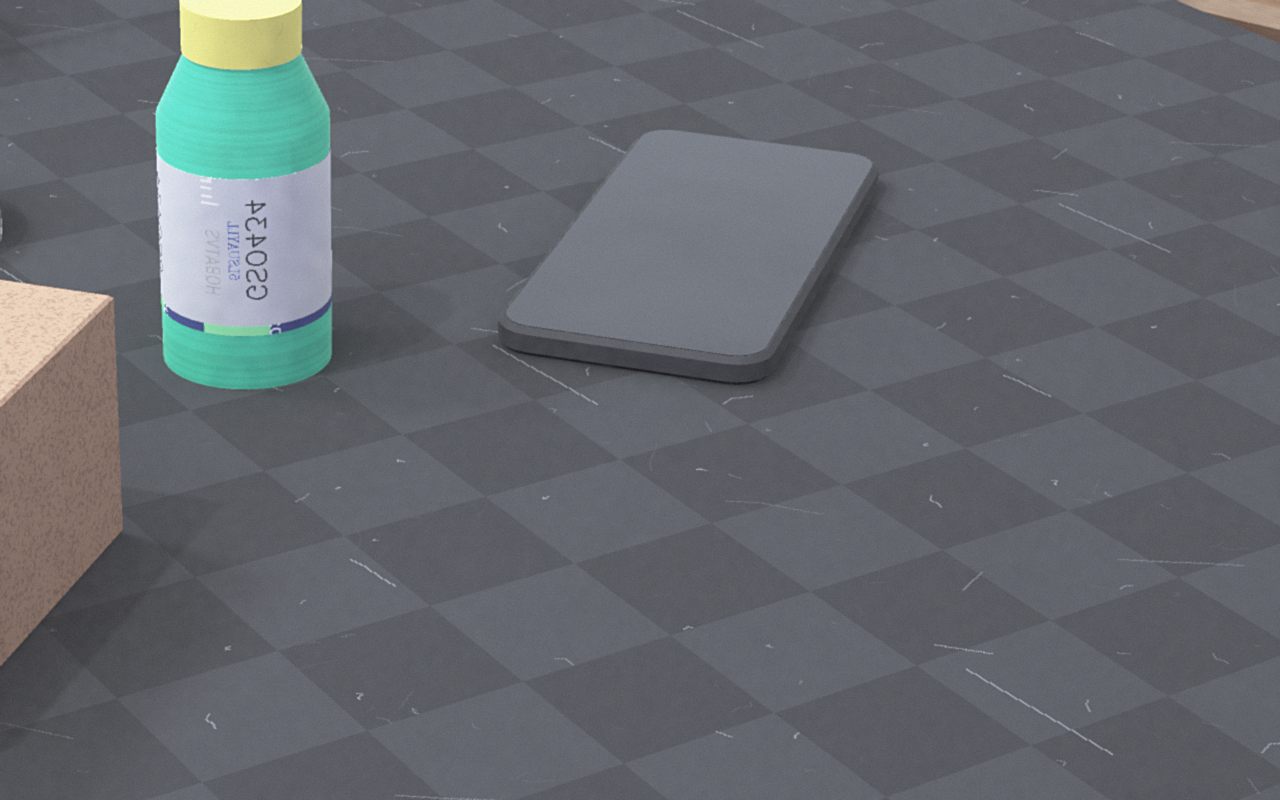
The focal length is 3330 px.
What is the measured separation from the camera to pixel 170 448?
0.820 meters

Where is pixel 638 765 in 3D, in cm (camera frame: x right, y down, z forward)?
(0.0, 7.6, 69.5)

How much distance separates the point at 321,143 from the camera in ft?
2.747

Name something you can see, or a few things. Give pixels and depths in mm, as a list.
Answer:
- phone (693, 258): 916 mm

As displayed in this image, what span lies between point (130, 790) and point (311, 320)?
201 mm

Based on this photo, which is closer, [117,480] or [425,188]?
[117,480]

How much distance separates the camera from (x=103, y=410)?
2.485 feet

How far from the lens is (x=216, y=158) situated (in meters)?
0.824

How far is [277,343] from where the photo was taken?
0.848 metres

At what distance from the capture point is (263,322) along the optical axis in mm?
844

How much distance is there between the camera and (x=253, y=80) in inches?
32.38

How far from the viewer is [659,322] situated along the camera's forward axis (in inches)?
34.54

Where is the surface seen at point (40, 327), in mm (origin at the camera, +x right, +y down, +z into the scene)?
(-133, -16, 736)

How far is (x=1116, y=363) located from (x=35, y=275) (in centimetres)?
29.5

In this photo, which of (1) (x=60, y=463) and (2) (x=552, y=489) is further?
(2) (x=552, y=489)

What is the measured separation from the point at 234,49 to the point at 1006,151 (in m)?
0.292

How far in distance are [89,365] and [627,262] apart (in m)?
0.208

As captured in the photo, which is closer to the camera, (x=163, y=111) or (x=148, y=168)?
(x=163, y=111)
